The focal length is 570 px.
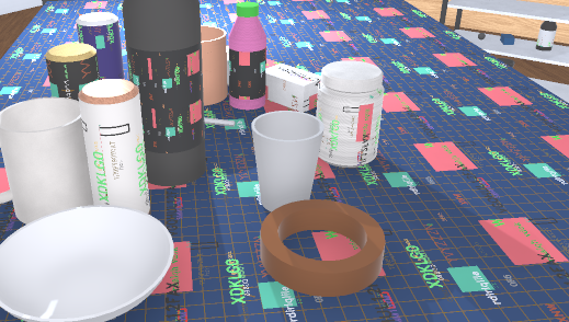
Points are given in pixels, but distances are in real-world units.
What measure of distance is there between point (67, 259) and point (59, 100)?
0.165 meters

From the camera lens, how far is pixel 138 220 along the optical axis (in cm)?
50.0

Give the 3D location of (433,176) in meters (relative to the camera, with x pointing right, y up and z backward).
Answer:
(0.161, -0.017, -0.641)

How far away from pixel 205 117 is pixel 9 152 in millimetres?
290

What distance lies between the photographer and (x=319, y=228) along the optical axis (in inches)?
21.49

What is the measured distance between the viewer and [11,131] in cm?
48.4

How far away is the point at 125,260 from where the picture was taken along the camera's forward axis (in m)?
0.488

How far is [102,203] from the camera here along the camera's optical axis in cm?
52.1

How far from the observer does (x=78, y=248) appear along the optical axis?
494 millimetres

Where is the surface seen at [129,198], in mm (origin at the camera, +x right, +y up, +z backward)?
(-143, -35, -521)

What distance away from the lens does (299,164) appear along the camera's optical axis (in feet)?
1.751

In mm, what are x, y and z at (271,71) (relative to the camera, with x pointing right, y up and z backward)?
(-19, 126, -807)

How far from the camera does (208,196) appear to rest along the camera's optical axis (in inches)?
23.22

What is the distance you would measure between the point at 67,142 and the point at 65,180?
37mm

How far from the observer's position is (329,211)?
1.756ft

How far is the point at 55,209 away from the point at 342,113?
30.8 centimetres
